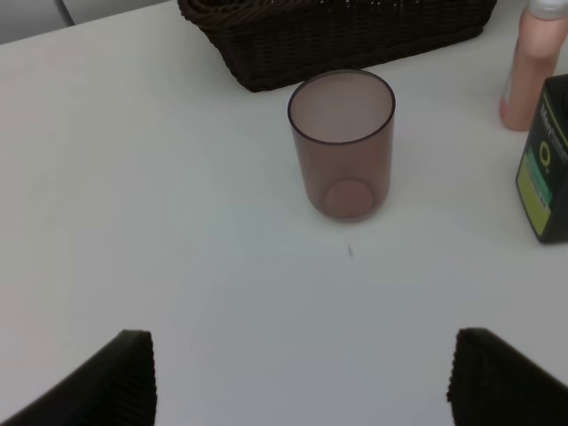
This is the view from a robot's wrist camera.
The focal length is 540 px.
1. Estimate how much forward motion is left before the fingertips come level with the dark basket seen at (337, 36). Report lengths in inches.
14.8 inches.
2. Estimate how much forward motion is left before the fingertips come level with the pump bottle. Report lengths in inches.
11.5 inches.
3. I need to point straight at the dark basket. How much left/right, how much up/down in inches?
1.6 inches right, 1.4 inches up.
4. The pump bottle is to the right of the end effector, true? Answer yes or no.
Yes.
